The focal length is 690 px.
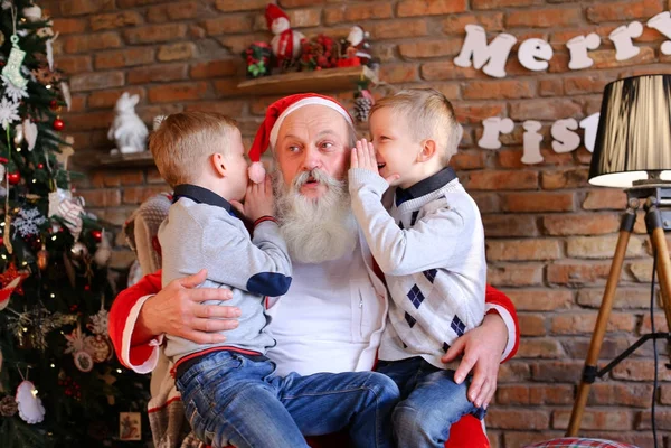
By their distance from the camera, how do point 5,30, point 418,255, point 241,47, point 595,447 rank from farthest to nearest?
point 241,47, point 5,30, point 595,447, point 418,255

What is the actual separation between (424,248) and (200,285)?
53cm

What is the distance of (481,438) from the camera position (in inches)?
64.3

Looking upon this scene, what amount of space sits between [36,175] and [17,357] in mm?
810

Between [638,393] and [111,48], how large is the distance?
3.26m

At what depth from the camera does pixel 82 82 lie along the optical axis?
3.97 m

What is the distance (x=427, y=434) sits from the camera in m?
1.46

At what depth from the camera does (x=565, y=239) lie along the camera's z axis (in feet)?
10.2

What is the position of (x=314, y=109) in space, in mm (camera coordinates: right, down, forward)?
(-58, -320, 1927)

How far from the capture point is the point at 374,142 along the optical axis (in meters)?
1.85

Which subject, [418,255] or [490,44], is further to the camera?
[490,44]

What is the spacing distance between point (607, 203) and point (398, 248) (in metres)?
1.86

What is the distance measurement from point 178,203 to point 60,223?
1792 millimetres

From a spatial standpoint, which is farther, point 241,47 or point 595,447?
point 241,47

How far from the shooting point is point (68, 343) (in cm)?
319

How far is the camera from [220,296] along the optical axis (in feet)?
5.16

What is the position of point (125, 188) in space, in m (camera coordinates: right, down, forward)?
(-1.17, -0.20, 3.86)

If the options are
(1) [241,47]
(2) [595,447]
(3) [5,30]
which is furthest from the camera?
(1) [241,47]

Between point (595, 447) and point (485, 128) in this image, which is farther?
point (485, 128)

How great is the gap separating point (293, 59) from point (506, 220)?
4.26ft

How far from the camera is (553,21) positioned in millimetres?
3178

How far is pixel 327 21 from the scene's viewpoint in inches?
137

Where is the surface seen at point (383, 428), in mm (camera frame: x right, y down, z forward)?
(106, 454, 1533)
